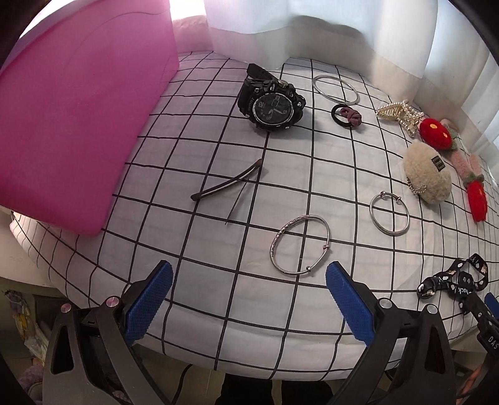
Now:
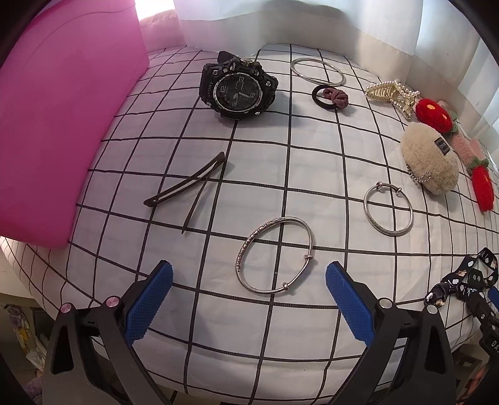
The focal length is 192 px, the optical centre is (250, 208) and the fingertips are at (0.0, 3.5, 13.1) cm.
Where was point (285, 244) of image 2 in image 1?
[308, 236]
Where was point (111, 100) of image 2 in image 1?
[144, 98]
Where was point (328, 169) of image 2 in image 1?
[343, 178]
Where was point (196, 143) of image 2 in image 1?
[233, 148]
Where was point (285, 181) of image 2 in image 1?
[309, 186]
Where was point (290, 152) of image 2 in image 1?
[313, 162]
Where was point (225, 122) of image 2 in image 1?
[259, 132]
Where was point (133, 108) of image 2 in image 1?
[169, 109]
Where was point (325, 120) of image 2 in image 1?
[341, 136]
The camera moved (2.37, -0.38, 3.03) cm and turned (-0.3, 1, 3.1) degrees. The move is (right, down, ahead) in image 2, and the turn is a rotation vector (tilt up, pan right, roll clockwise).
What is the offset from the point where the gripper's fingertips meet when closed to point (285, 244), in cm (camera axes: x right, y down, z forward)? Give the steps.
In image 1: (308, 236)
Lens distortion: too large to triangulate
Depth ≈ 12.1 cm
Right of the camera = (x - centre x) · depth / focal length = (285 - 250) · 12.1 / 192 = 2.2 cm
Down from the camera = (y - centre y) · depth / focal length = (244 - 208) · 12.1 / 192 = 2.3 cm
Offset = (right, down, depth) - fingertips = (2.2, 2.3, 12.1) - (0.0, 3.5, 13.1) = (2.2, -1.2, -1.0) cm
Between the fingers? maybe
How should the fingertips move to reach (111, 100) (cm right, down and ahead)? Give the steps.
In image 1: (144, 98)
Lens distortion: too large to triangulate
Depth ≈ 15.5 cm
Right of the camera ≈ -16.4 cm
Down from the camera ≈ -12.9 cm
Offset = (right, down, depth) - fingertips = (-16.4, -12.9, 15.5) - (0.0, 3.5, 13.1) = (-16.4, -16.4, 2.4) cm
Between the fingers? no
